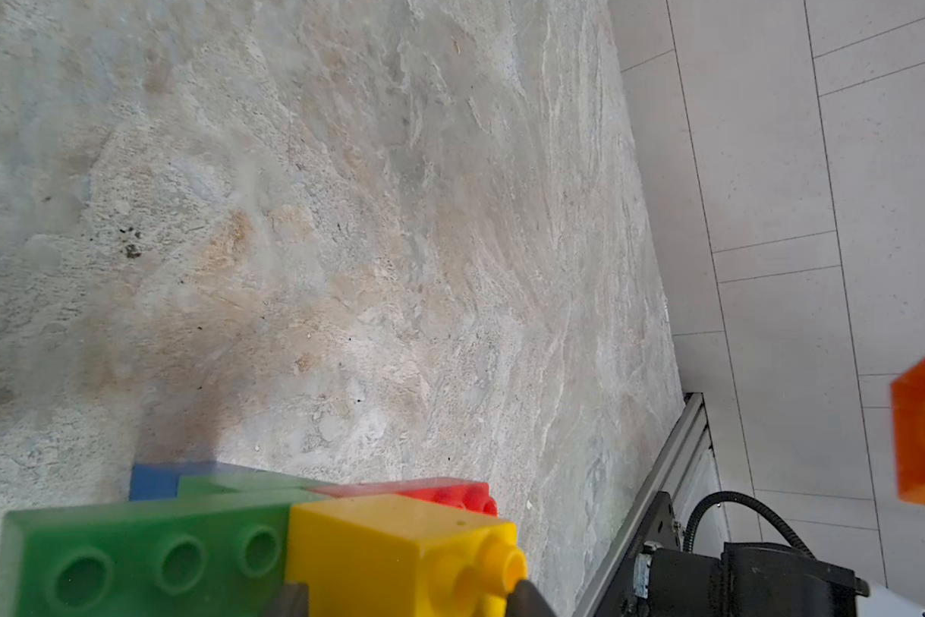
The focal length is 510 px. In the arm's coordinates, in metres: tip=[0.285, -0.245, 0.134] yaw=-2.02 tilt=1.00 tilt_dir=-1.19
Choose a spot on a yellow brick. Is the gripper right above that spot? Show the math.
Yellow brick: at (393, 574)
Where the gripper would land: (406, 599)
Gap right in the picture ≈ -0.011 m
Gap up in the picture ≈ 0.007 m
Picture right, in the arm's axes = (cos(yaw), sin(yaw)) = (cos(-2.02), sin(-2.02)) = (-0.434, -0.901)
Picture up, in the arm's axes = (-sin(yaw), cos(yaw)) = (0.901, -0.434)
Move = gap right × picture right + gap up × picture up = -0.011 × (-0.434, -0.901) + 0.007 × (0.901, -0.434) = (0.011, 0.007) m
New position = tip + move = (0.285, -0.245) + (0.011, 0.007) = (0.296, -0.238) m
Length of the move = √(0.011² + 0.007²) = 0.013 m
Lined up (within 0.02 m)? 0.013 < 0.02, so yes
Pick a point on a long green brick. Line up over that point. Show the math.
Long green brick: at (125, 591)
Where the gripper would land: (406, 599)
Gap right in the picture ≈ -0.042 m
Gap up in the picture ≈ 0.006 m
Picture right, in the arm's axes = (cos(yaw), sin(yaw)) = (cos(-2.02), sin(-2.02)) = (-0.434, -0.901)
Picture up, in the arm's axes = (-sin(yaw), cos(yaw)) = (0.901, -0.434)
Move = gap right × picture right + gap up × picture up = -0.042 × (-0.434, -0.901) + 0.006 × (0.901, -0.434) = (0.024, 0.035) m
New position = tip + move = (0.285, -0.245) + (0.024, 0.035) = (0.309, -0.210) m
Length of the move = √(0.024² + 0.035²) = 0.042 m
Lined up already (within 0.02 m)? 0.042 ≥ 0.02, so no
